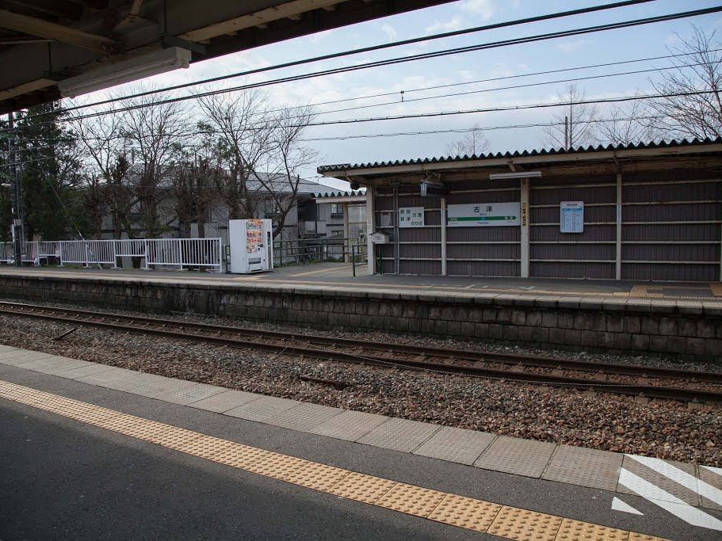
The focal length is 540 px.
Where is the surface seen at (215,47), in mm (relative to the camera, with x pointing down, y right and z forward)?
(-2840, -1844, 6907)

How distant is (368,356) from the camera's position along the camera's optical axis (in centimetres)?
922

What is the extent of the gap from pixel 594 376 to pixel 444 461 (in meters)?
4.20

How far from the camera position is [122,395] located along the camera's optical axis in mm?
6887

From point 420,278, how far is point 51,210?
85.3 feet

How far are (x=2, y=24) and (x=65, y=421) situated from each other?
4.27 m

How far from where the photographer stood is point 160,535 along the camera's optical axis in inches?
144

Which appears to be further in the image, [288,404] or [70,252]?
[70,252]

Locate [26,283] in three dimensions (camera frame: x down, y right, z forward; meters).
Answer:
(0.50, -13.02, 21.12)

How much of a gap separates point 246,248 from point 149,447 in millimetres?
14732

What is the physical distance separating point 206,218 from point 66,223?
7.97 metres

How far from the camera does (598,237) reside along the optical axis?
569 inches

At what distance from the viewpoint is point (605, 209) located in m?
14.3

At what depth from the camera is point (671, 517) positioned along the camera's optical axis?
3.72m

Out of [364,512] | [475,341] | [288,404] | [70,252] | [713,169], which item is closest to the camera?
[364,512]

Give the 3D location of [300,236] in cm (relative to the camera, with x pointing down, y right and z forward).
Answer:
(-220, -390, 3514)

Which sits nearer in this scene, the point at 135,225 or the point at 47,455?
the point at 47,455

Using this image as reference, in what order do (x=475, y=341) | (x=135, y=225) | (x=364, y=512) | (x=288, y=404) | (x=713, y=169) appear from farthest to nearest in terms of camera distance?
(x=135, y=225), (x=713, y=169), (x=475, y=341), (x=288, y=404), (x=364, y=512)

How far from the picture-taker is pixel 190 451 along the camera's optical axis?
5037 millimetres

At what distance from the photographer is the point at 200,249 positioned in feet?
69.7

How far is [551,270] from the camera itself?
1511cm

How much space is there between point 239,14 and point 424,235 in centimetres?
1168
